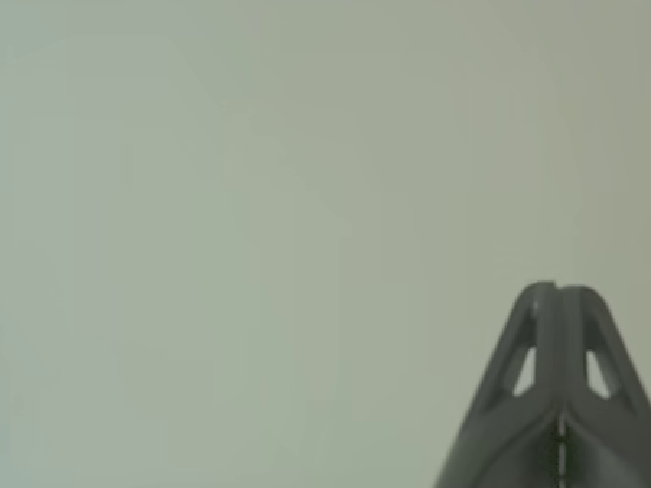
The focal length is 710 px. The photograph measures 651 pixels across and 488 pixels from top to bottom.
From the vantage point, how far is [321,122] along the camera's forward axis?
649 mm

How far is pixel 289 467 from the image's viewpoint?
2.754 feet

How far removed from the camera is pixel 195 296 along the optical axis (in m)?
0.746

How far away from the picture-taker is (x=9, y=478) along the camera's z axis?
0.895 m

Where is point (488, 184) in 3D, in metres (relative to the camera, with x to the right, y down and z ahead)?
(0.150, -0.056, 0.651)

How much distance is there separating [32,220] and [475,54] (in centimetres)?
42.5

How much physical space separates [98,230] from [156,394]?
19.3cm

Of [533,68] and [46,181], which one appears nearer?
[533,68]

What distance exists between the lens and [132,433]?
845 millimetres

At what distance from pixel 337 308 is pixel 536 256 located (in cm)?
20.6

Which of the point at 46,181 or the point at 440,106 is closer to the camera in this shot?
the point at 440,106

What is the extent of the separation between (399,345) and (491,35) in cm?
33.1

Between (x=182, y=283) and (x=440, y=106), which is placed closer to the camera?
(x=440, y=106)

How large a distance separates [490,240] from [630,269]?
147mm

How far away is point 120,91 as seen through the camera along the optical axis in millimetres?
662

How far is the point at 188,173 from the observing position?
2.256 ft

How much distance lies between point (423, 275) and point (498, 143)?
0.506 ft

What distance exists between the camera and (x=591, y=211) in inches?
25.38

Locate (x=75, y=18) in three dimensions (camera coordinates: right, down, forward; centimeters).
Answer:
(-19.2, -18.0, 63.8)

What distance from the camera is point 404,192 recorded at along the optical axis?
0.668 meters

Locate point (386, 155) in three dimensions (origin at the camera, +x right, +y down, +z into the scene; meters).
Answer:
(0.055, -0.080, 0.654)
